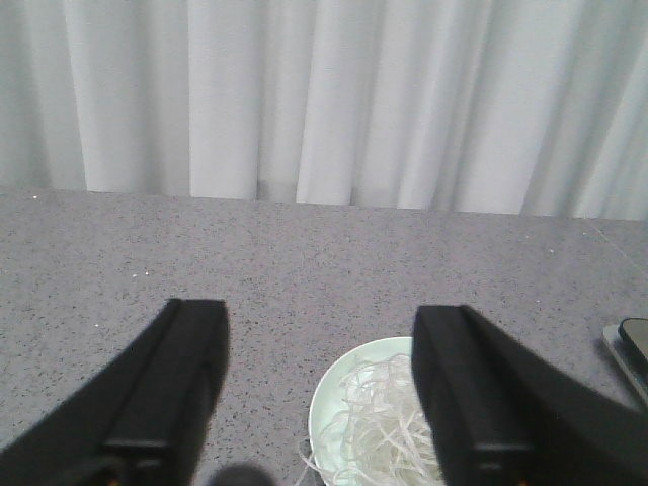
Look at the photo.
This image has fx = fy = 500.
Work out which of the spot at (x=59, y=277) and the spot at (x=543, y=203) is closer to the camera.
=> The spot at (x=59, y=277) is in front.
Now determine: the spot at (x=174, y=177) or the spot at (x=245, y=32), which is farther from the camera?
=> That's the spot at (x=174, y=177).
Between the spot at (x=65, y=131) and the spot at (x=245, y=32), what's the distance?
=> It's about 10.8in.
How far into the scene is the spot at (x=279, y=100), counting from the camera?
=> Approximately 25.8in.
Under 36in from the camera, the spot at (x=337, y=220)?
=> Yep
